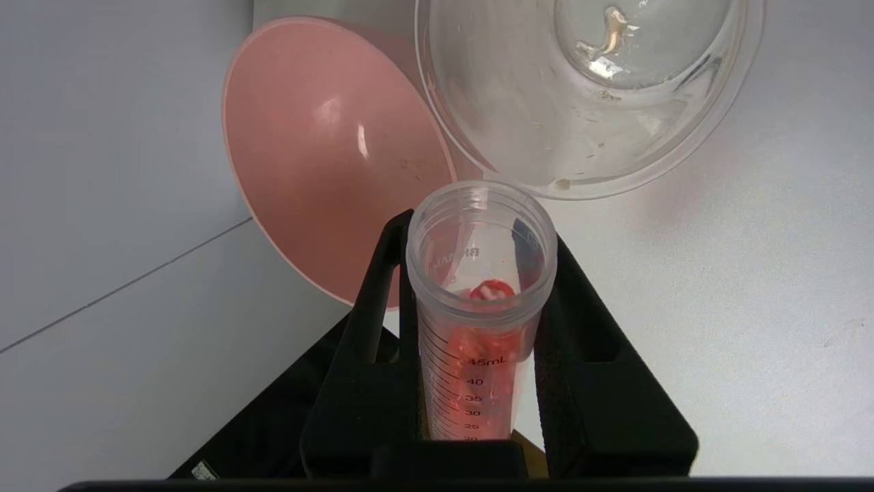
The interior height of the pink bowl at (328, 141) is 6.4 centimeters.
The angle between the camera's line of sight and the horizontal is 46°.
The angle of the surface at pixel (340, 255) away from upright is 15°.
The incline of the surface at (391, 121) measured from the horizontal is 15°.
